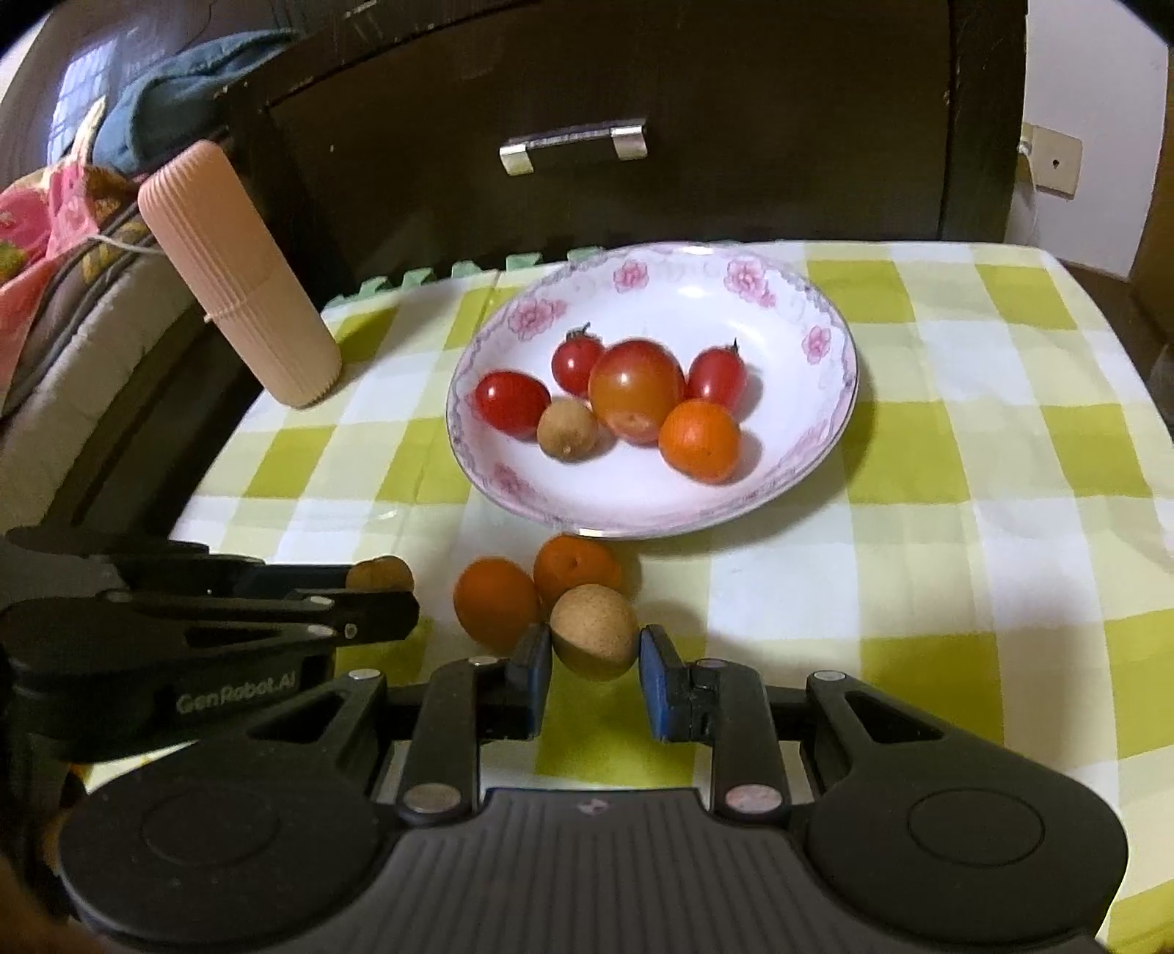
If the camera may only move in a straight line, which of the tan fruit located at (593, 621) or the orange fruit located at (698, 439) is the shorter trip to bump?
The tan fruit.
A rope from the camera is just long enough to reach the metal handle located at (609, 140). Would it reach the tan fruit located at (593, 621) too?
Yes.
If I'm facing the camera, should I look to my right or left of the tan fruit located at (593, 621) to find the pink ribbed cylinder located at (202, 216)?
Right.
Which side of the tan fruit located at (593, 621) is the pink ribbed cylinder located at (202, 216) not on, left or right?
Right.
